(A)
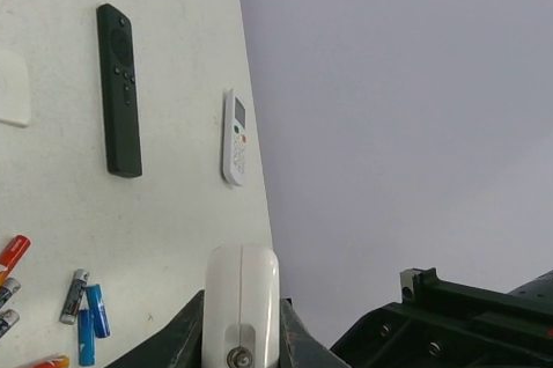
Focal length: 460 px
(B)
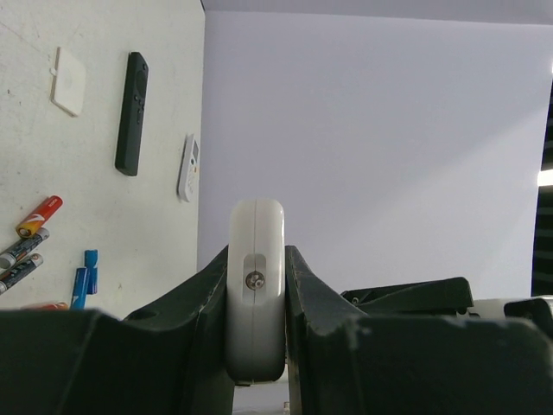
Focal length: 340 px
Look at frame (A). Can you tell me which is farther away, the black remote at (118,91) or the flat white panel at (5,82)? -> the black remote
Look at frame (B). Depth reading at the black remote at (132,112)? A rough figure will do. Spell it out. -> forty centimetres
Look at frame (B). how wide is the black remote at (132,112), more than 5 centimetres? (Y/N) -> N
